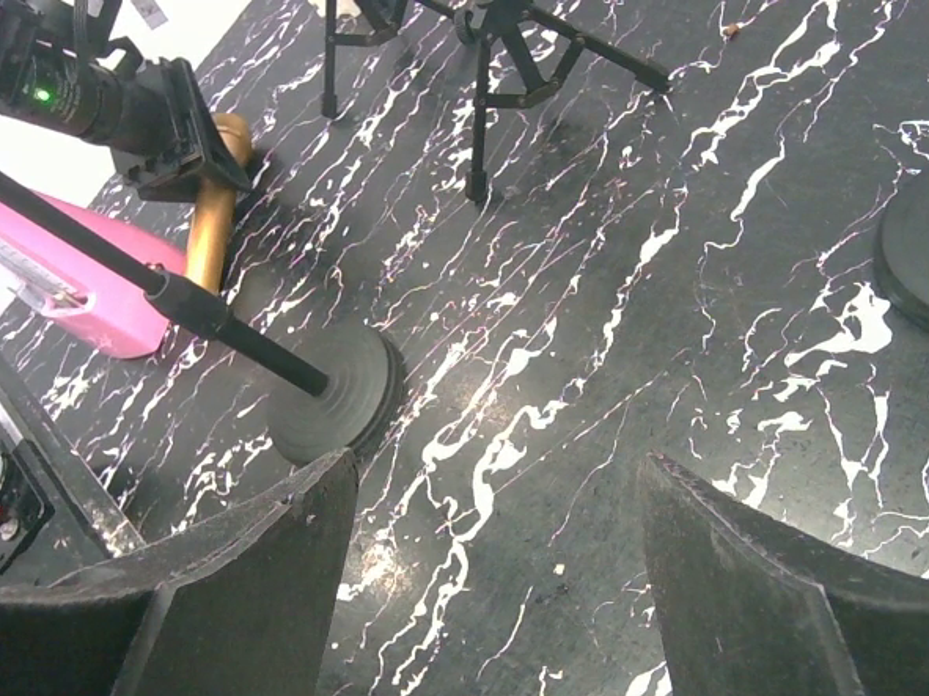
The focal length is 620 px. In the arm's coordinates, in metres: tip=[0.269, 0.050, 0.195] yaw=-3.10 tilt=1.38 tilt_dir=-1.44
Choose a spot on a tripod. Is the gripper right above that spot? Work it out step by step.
Tripod: at (477, 24)
Going straight down, the gripper lands at: (654, 590)
Gap right in the image ≈ -0.053 m
Gap up in the image ≈ 0.338 m
Image right, in the arm's axes = (cos(yaw), sin(yaw)) = (cos(-3.10), sin(-3.10)) = (-0.999, -0.042)
Image up, in the arm's axes = (-sin(yaw), cos(yaw)) = (0.042, -0.999)
Move = gap right × image right + gap up × image up = -0.053 × (-0.999, -0.042) + 0.338 × (0.042, -0.999) = (0.067, -0.335) m
Target = tip + move = (0.269, 0.050) + (0.067, -0.335) = (0.336, -0.285) m
Length of the move = √(0.067² + (-0.335)²) = 0.342 m
Lined up (within 0.02 m)? 0.342 ≥ 0.02, so no
